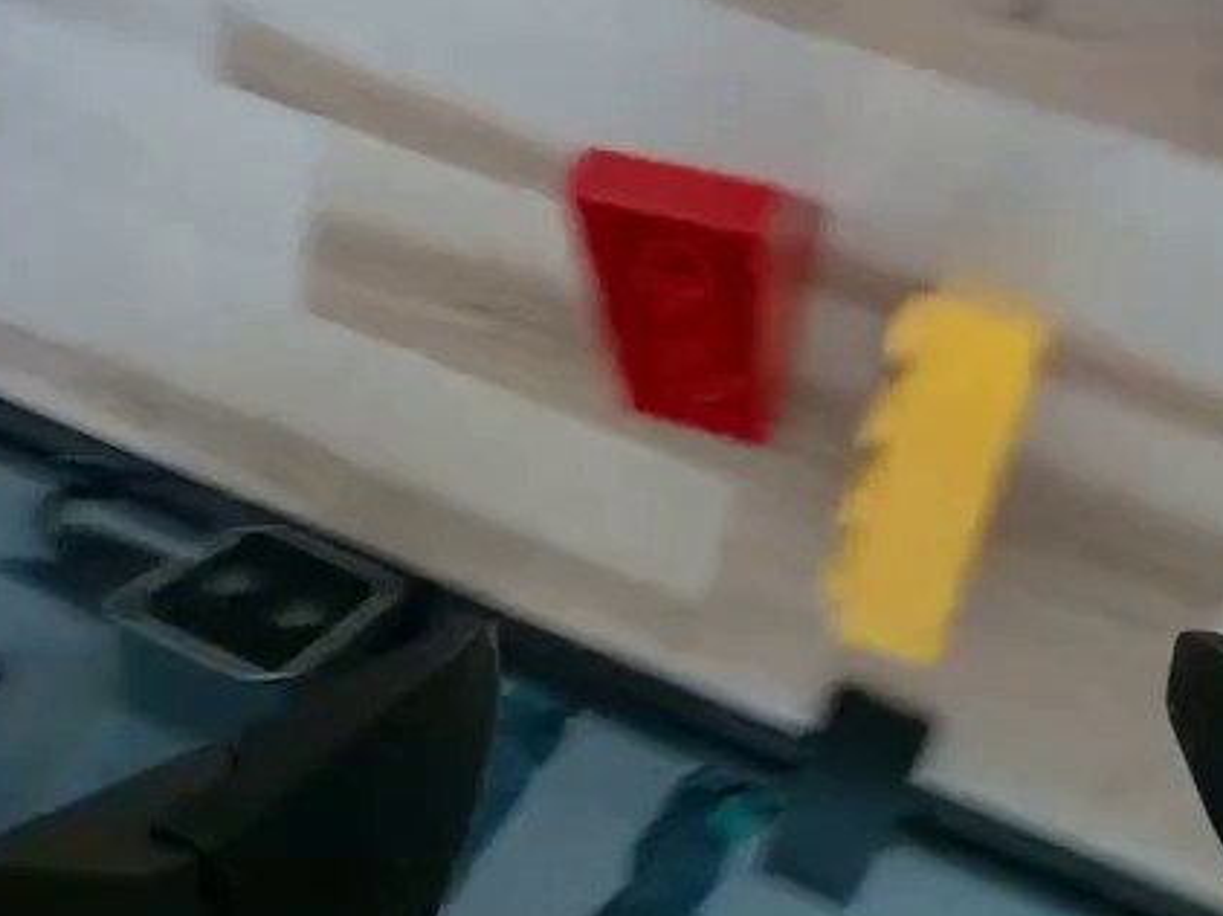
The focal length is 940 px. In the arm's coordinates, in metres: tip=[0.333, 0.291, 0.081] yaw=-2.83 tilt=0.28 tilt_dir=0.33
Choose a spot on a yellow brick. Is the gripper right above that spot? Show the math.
Yellow brick: pixel (940, 473)
Spot straight below the gripper: (906, 496)
Offset right in the image ≈ 0.006 m
Offset up in the image ≈ 0.004 m
Image right, in the arm's axes = (cos(yaw), sin(yaw)) = (cos(-2.83), sin(-2.83)) = (-0.952, -0.307)
Image up, in the arm's axes = (-sin(yaw), cos(yaw)) = (0.307, -0.952)
Move = offset right × image right + offset up × image up = 0.006 × (-0.952, -0.307) + 0.004 × (0.307, -0.952) = (-0.004, -0.006) m
Goal = tip + move = (0.333, 0.291) + (-0.004, -0.006) = (0.329, 0.285) m
Distance to move = √((-0.004)² + (-0.006)²) = 0.007 m
Lined up (within 0.02 m)? 0.007 < 0.02, so yes
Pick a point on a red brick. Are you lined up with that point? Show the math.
Red brick: pixel (688, 291)
Spot straight below the gripper: (906, 496)
Offset right in the image ≈ -0.036 m
Offset up in the image ≈ 0.034 m
Image right, in the arm's axes = (cos(yaw), sin(yaw)) = (cos(-2.83), sin(-2.83)) = (-0.952, -0.307)
Image up, in the arm's axes = (-sin(yaw), cos(yaw)) = (0.307, -0.952)
Move = offset right × image right + offset up × image up = -0.036 × (-0.952, -0.307) + 0.034 × (0.307, -0.952) = (0.045, -0.021) m
Goal = tip + move = (0.333, 0.291) + (0.045, -0.021) = (0.378, 0.270) m
Distance to move = √(0.045² + (-0.021)²) = 0.050 m
Lined up (within 0.02 m)? 0.050 ≥ 0.02, so no
